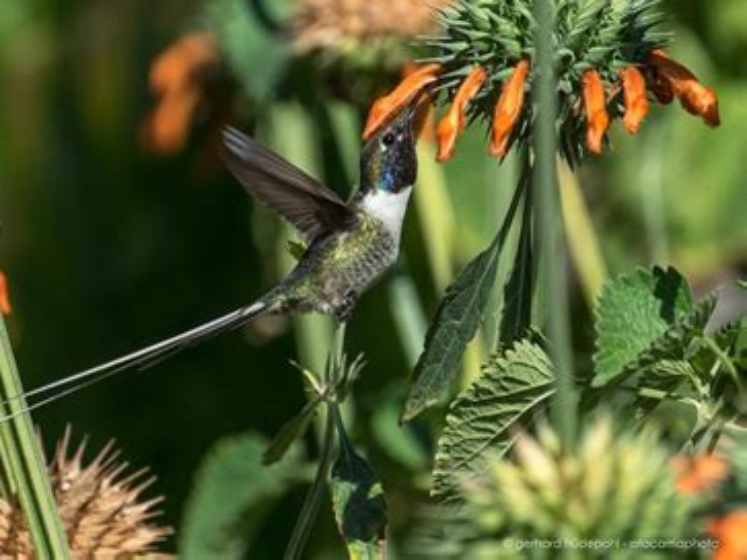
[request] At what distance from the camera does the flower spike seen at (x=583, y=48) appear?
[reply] About 62 cm.
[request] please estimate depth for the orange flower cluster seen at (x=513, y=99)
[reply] About 59 cm.
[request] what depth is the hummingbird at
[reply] About 69 cm.
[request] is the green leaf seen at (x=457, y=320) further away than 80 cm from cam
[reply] No.
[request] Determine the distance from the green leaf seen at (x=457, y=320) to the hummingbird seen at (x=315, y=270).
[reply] About 10 cm.
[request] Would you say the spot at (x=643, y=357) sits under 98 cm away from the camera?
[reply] Yes.
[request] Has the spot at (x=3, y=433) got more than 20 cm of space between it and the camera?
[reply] Yes.
